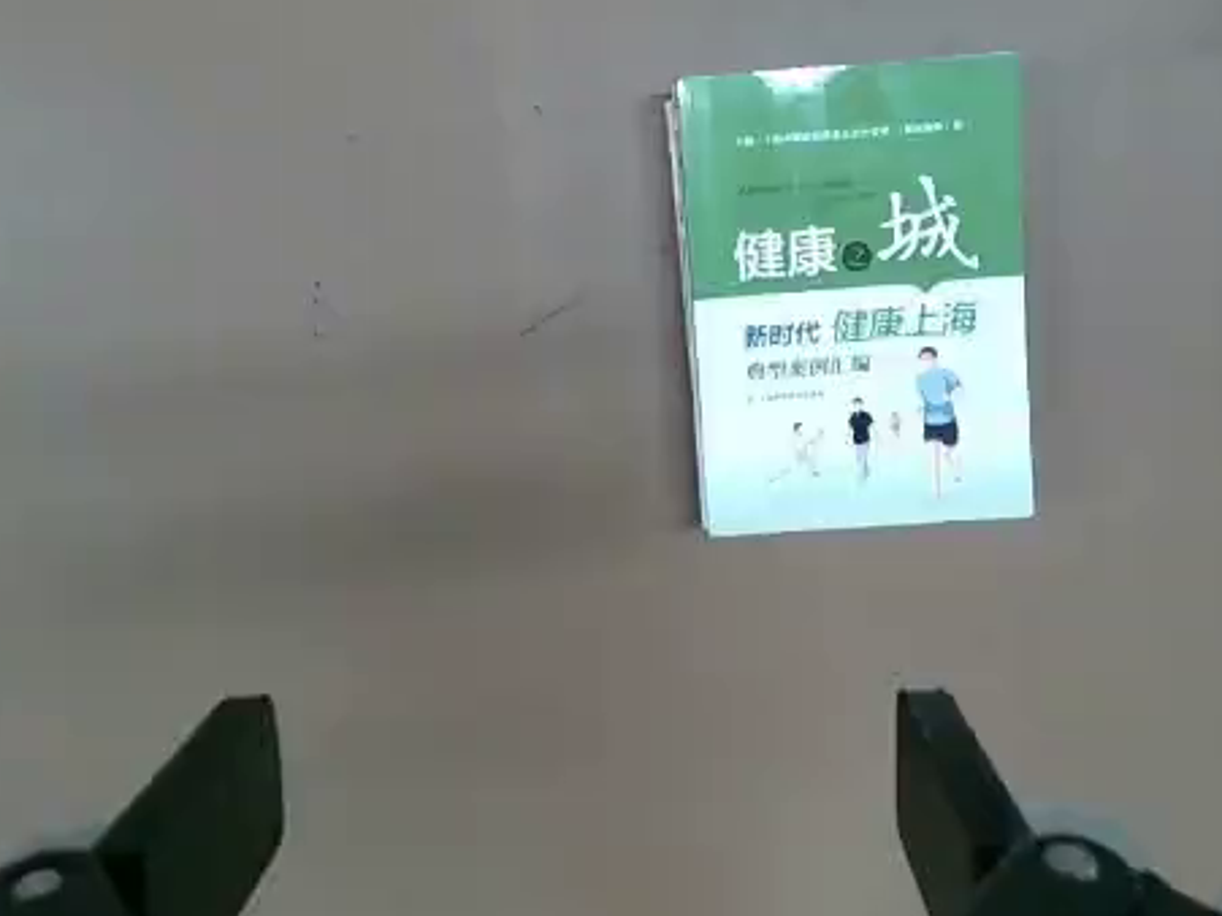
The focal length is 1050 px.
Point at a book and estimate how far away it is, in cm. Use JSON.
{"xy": [846, 196], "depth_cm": 53.5}
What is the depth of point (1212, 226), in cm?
58.1
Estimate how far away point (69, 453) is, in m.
0.592
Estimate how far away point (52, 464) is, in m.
0.593
